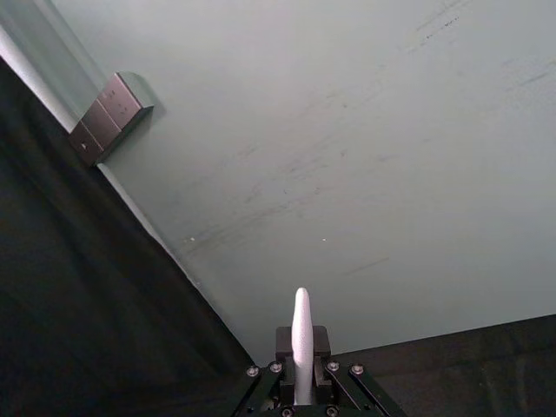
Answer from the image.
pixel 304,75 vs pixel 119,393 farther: Pixel 119,393
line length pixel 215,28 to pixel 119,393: 798 mm
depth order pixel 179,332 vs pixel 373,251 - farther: Pixel 179,332
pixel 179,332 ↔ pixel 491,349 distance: 789 mm
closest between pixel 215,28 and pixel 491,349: Pixel 491,349
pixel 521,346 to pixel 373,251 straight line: 404 mm
